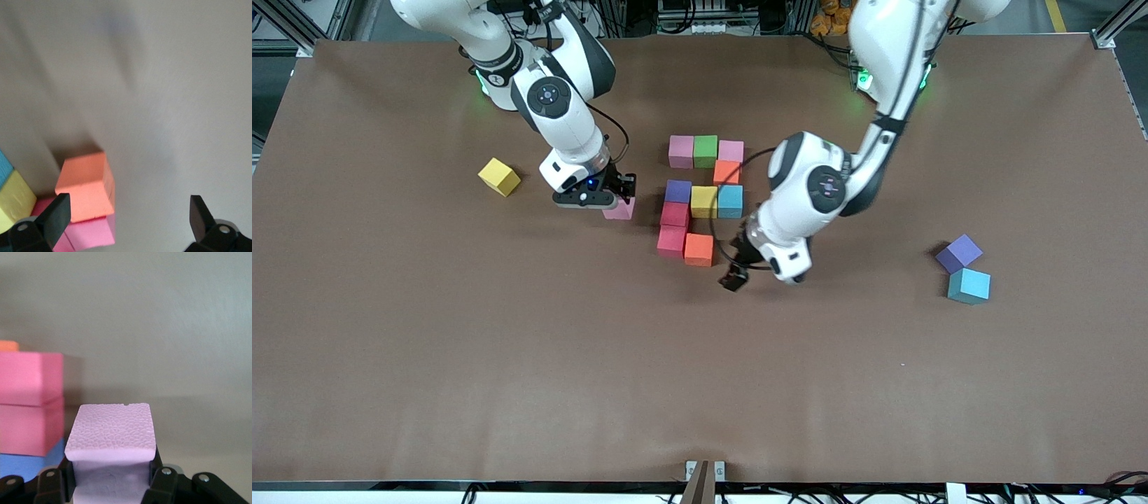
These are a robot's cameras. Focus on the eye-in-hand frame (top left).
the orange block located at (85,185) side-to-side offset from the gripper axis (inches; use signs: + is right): -2.2
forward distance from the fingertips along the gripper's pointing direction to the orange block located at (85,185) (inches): 2.7
